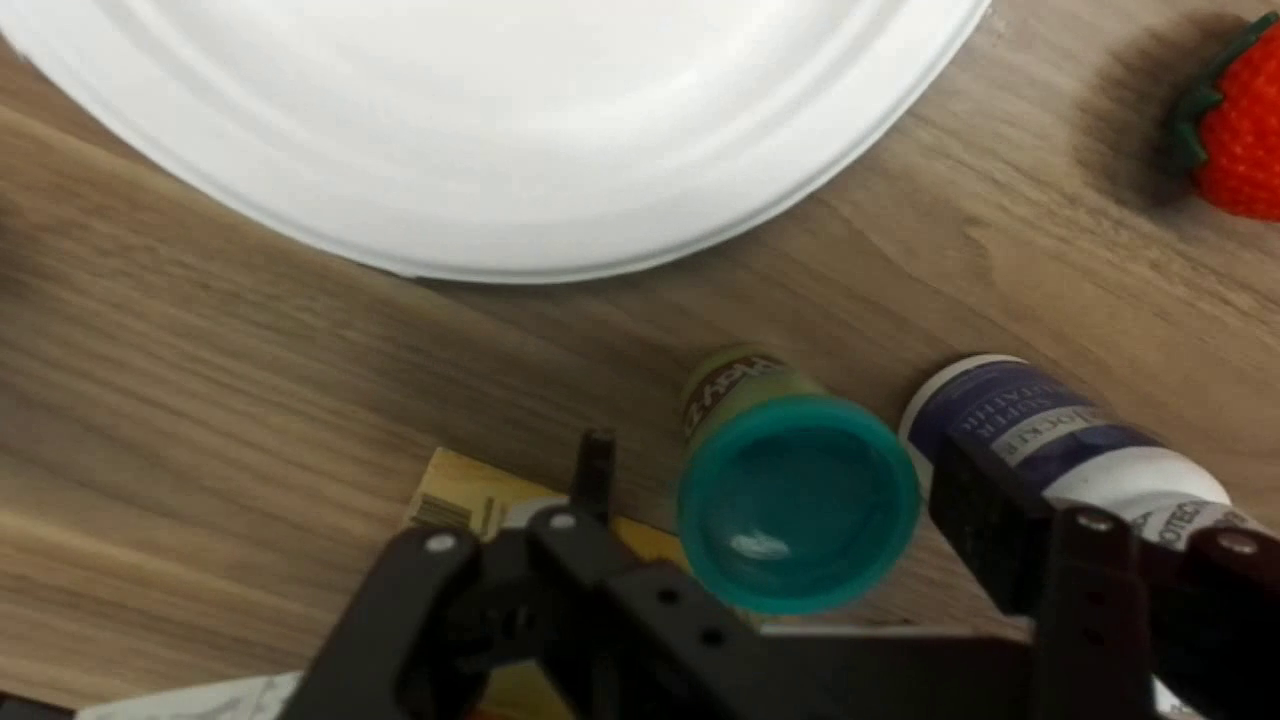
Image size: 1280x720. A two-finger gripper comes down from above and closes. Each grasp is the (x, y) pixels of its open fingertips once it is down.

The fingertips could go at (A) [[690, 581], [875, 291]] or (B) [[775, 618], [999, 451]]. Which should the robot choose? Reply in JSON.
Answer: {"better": "A", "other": "slips"}

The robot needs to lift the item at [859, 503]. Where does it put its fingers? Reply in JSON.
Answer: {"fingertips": [[636, 509], [909, 381]]}

